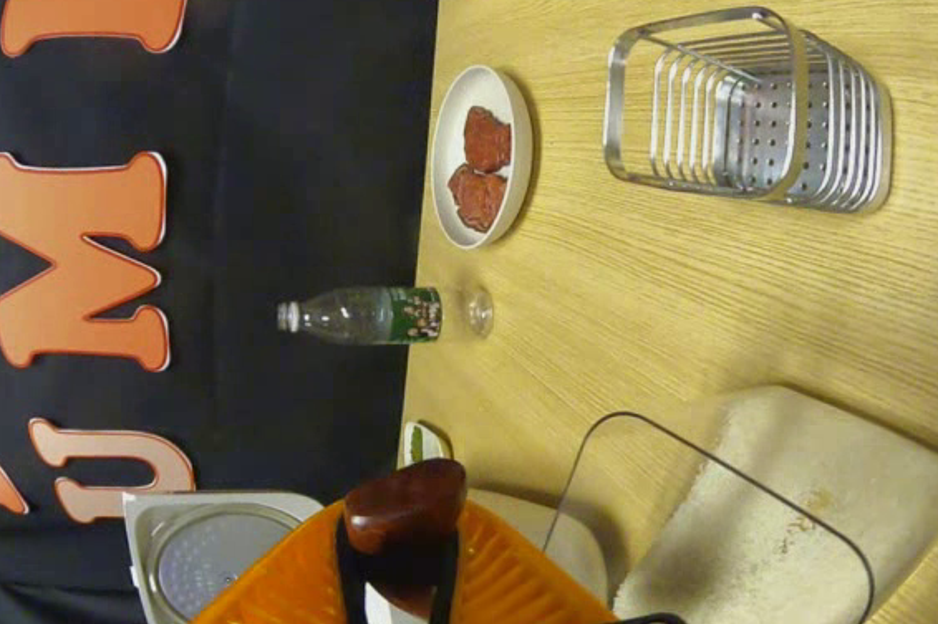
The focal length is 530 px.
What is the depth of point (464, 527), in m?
0.102
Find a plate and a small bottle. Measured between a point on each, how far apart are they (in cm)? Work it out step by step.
Plate: pixel (493, 85), depth ~ 50.9 cm
Small bottle: pixel (360, 313), depth ~ 50.2 cm
Gap in the image plane ~ 29.3 cm
Depth gap = 50.9 - 50.2 = 0.7 cm
Straight-line distance = sqrt(gap in the image plane**2 + depth gap**2) = sqrt(29.3**2 + 0.7**2) = 29.3 cm
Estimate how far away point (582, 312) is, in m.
0.413
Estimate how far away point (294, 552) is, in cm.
9.3
